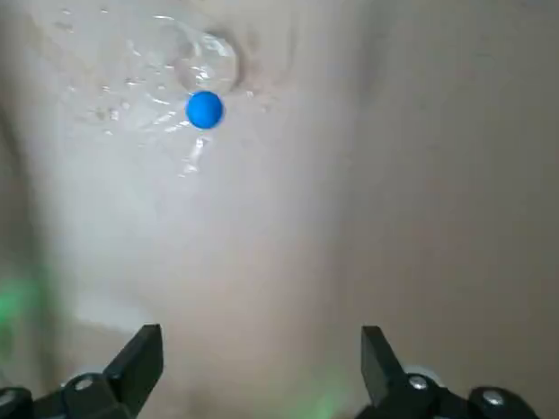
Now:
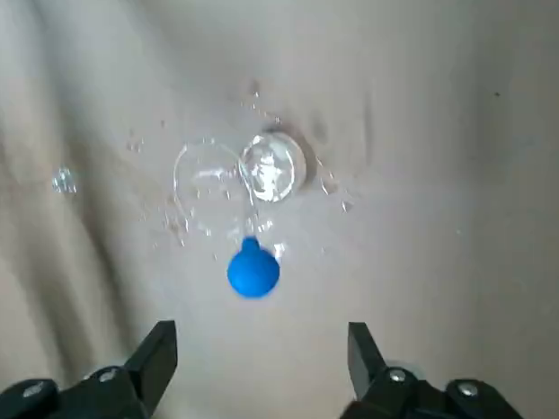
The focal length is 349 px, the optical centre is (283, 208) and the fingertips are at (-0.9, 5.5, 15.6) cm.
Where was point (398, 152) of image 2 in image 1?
[311, 68]
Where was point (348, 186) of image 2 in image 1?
[270, 91]
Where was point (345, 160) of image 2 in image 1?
[270, 69]
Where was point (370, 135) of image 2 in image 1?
[292, 52]
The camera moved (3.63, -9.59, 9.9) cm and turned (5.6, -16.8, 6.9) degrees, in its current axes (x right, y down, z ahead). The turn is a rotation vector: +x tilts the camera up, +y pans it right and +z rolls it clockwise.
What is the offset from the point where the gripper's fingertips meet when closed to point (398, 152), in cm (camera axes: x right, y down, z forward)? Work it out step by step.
In image 1: (311, 68)
Lens distortion: small
With the camera's turn undone = (311, 68) rotated by (-5.6, 16.8, -6.9) degrees = (400, 90)
Parallax in y = 90 - 152 = -62 px
Pixels from centre = 90 - 208 = -118 px
Depth = (focal length × move down - pixels from centre × move ahead) / parallax = (349 × (-9.59) - (-118) × 9.9) / (-62) = (-3346.91 - (-1168.2)) / (-62) = -2178.71 / (-62) = 35.1 cm
Right of the camera = (x - centre x) × depth / focal length = (398 - 283) × 35.1 / 349 = 11.6 cm
Down from the camera = (y - centre y) × depth / focal length = (152 - 208) × 35.1 / 349 = -5.6 cm
Offset = (right, down, depth) - fingertips = (11.6, -5.6, 35.1) - (-0.9, 5.5, 15.6) = (12.5, -11.1, 19.5) cm
Would closing now pinch that exact spot? no
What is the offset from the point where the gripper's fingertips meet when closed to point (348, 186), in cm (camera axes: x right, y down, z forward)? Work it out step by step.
In image 1: (270, 91)
Lens distortion: small
With the camera's turn undone = (270, 91) rotated by (-5.6, 16.8, -6.9) degrees = (361, 122)
Parallax in y = 122 - 186 = -64 px
Pixels from centre = 122 - 208 = -86 px
Depth = (focal length × move down - pixels from centre × move ahead) / parallax = (349 × (-9.59) - (-86) × 9.9) / (-64) = (-3346.91 - (-851.4)) / (-64) = -2495.51 / (-64) = 39.0 cm
Right of the camera = (x - centre x) × depth / focal length = (348 - 283) × 39.0 / 349 = 7.3 cm
Down from the camera = (y - centre y) × depth / focal length = (186 - 208) × 39.0 / 349 = -2.5 cm
Offset = (right, down, depth) - fingertips = (7.3, -2.5, 39.0) - (-0.9, 5.5, 15.6) = (8.2, -8.0, 23.4) cm
Would closing now pinch that exact spot? no
